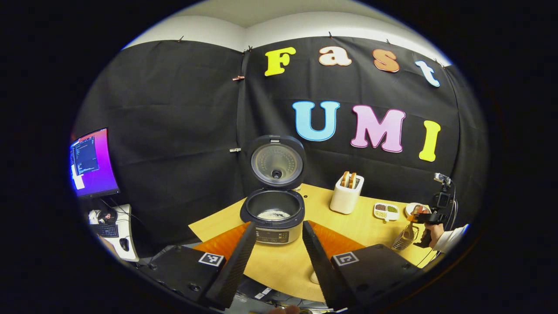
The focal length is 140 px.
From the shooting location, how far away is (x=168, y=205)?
706 millimetres

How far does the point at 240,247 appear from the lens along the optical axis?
3.56 inches

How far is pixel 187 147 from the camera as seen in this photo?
821 millimetres

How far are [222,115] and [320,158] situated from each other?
0.856m

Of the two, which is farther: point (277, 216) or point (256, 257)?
point (277, 216)

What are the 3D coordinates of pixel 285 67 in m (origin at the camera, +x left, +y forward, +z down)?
(-0.052, 0.893, -0.825)

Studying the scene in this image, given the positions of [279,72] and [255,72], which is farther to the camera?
[255,72]

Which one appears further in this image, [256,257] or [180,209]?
[180,209]

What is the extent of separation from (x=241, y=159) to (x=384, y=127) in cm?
116.0

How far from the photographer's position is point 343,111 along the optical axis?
2.590 feet

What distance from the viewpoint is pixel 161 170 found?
667 millimetres

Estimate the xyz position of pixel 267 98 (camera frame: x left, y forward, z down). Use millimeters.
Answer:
(98, 1050, -561)

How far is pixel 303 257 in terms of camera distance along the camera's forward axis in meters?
0.363

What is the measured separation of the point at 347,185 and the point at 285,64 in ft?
3.585

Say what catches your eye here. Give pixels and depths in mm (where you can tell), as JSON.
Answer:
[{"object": "wooden table", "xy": [287, 261], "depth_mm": 346}, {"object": "rice cooker", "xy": [273, 218]}, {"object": "wire chopstick holder", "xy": [404, 237]}, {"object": "monitor", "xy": [92, 162]}]

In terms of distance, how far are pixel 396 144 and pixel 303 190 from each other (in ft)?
2.380

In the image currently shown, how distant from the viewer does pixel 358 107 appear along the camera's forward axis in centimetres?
72.4

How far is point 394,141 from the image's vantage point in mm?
648
